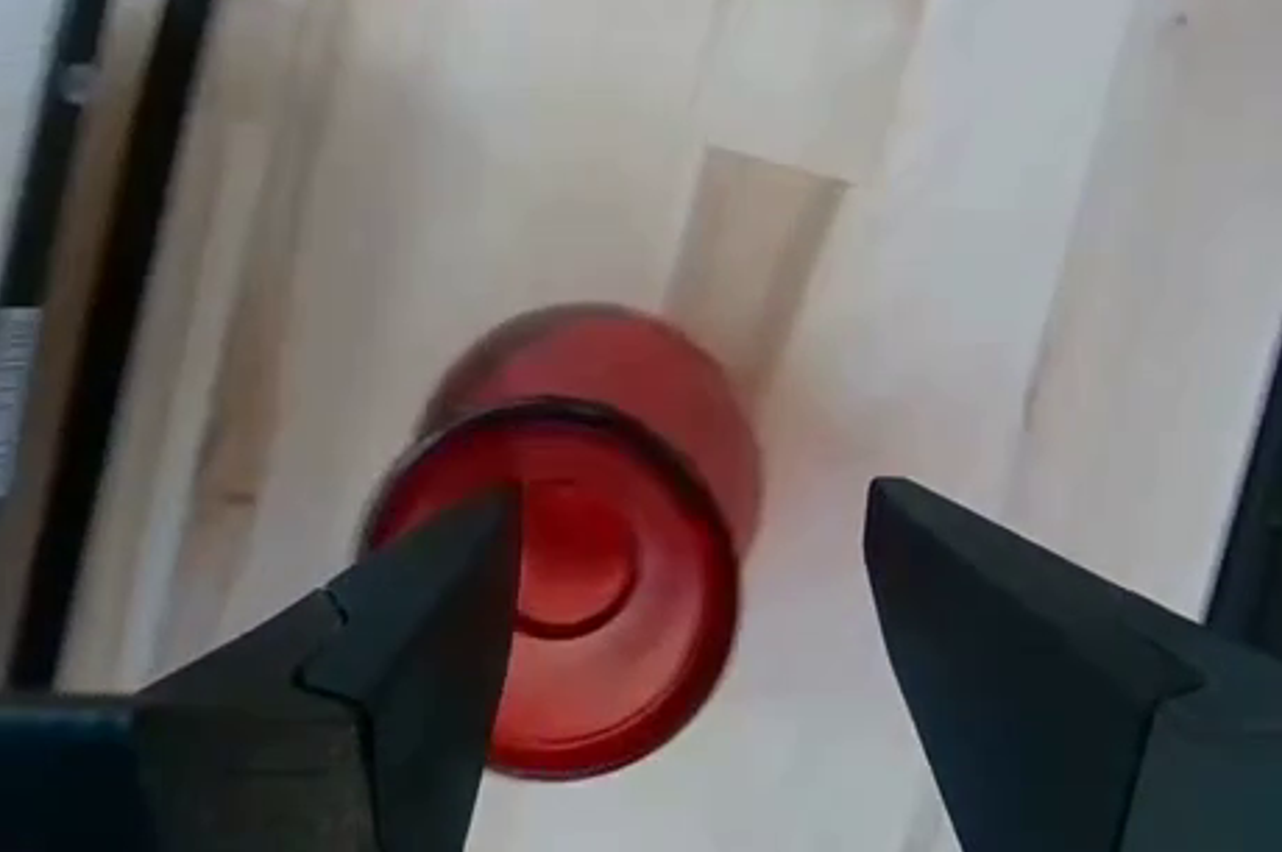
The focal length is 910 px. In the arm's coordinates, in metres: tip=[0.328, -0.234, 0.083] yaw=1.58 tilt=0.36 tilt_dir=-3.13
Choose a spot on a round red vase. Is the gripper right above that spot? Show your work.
Round red vase: pixel (583, 410)
Going straight down, the gripper lands at: (707, 519)
Offset right in the picture ~ -0.015 m
Offset up in the picture ~ 0.014 m
Picture right, in the arm's axes = (cos(yaw), sin(yaw)) = (cos(1.58), sin(1.58)) = (-0.009, 1.000)
Picture up, in the arm's axes = (-sin(yaw), cos(yaw)) = (-1.000, -0.009)
Move = offset right * picture right + offset up * picture up = -0.015 * (-0.009, 1.000) + 0.014 * (-1.000, -0.009) = (-0.014, -0.015) m
New position = tip + move = (0.328, -0.234) + (-0.014, -0.015) = (0.314, -0.249) m
Distance to move = sqrt((-0.014)**2 + (-0.015)**2) = 0.021 m
Lined up (within 0.02 m)? 0.021 >= 0.02, so no
